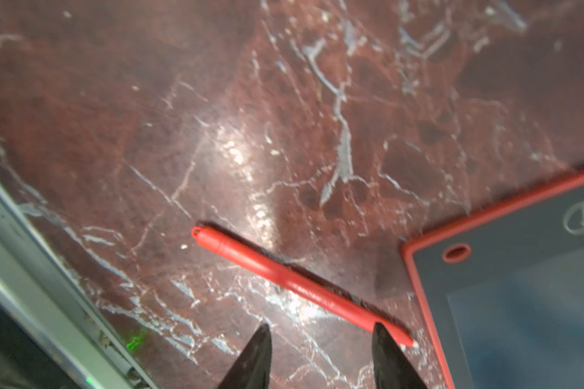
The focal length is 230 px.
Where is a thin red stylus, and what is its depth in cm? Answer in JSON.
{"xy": [213, 240], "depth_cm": 9.6}
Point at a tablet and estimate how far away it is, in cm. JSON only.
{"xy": [528, 276], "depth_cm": 9.9}
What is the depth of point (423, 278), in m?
0.099
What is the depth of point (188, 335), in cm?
11.8
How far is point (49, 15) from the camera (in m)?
0.074
